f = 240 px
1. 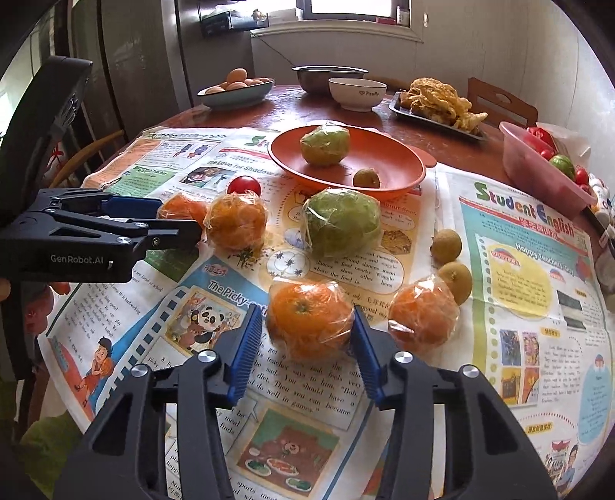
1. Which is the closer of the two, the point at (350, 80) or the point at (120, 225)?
That's the point at (120, 225).
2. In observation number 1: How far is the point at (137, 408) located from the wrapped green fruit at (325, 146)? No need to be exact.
Close to 22 centimeters.
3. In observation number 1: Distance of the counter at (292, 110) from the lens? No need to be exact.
It's roughly 39 centimeters from the lens.
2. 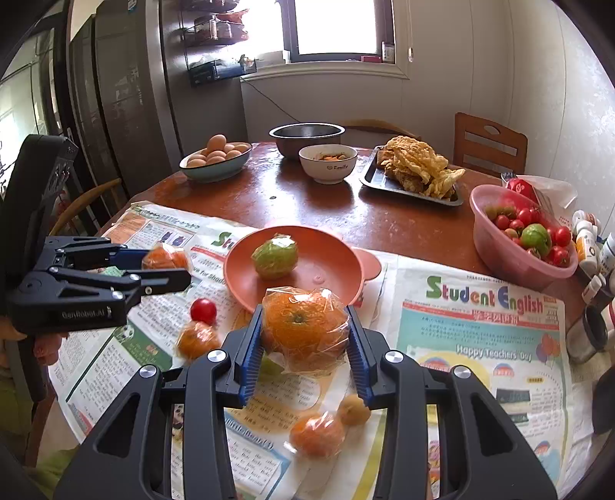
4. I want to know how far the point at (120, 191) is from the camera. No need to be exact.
It's roughly 93 centimeters from the lens.
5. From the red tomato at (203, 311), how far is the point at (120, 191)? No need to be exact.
They're about 119 centimeters apart.
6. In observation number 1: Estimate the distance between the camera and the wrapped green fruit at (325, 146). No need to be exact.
Its depth is about 20 centimeters.
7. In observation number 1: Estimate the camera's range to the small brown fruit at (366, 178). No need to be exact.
Around 18 centimeters.
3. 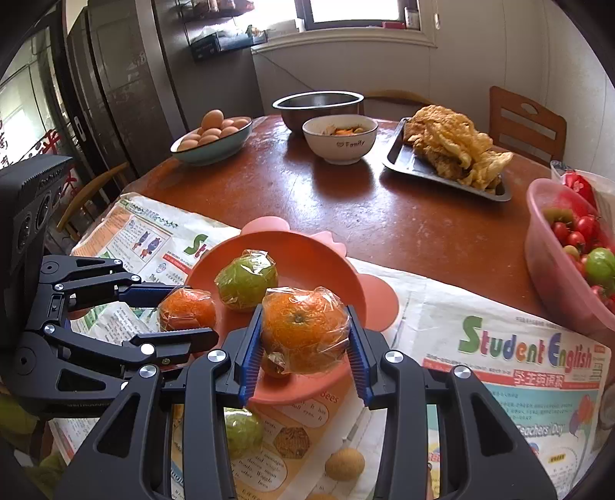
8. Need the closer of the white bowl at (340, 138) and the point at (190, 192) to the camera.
The nearer one is the white bowl at (340, 138).
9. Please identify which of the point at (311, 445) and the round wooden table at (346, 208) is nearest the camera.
the point at (311, 445)
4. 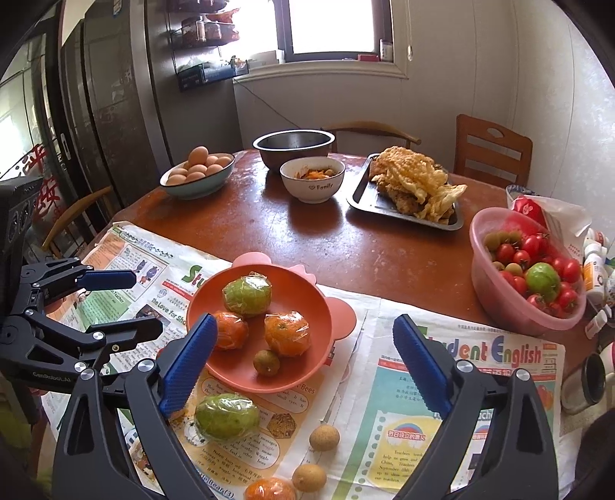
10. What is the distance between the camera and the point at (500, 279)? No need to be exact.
Looks like 17 centimeters.
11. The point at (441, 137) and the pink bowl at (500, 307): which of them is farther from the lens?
The point at (441, 137) is deeper.
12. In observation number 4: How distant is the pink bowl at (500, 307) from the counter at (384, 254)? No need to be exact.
Best guess: 17 centimeters.
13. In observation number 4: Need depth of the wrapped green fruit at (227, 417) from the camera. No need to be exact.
14 centimeters, roughly.
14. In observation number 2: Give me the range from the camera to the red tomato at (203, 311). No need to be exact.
The red tomato at (203, 311) sits about 21 centimeters away.
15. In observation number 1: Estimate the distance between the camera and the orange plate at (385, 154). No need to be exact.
Approximately 23 centimeters.
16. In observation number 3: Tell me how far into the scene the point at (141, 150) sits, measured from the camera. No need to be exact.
82 centimeters or so.
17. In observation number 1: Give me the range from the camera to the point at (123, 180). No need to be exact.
Approximately 26 centimeters.
